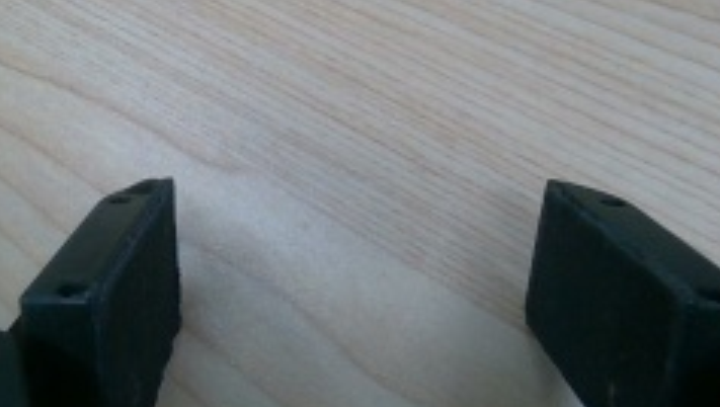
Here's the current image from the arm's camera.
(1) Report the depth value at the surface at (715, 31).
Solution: The camera is 146 mm from the surface at (715, 31).
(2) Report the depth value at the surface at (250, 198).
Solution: The camera is 117 mm from the surface at (250, 198).
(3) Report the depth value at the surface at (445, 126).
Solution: The camera is 128 mm from the surface at (445, 126).
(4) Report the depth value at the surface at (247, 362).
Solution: The camera is 103 mm from the surface at (247, 362).
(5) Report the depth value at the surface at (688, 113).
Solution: The camera is 134 mm from the surface at (688, 113).
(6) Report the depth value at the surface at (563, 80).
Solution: The camera is 136 mm from the surface at (563, 80).
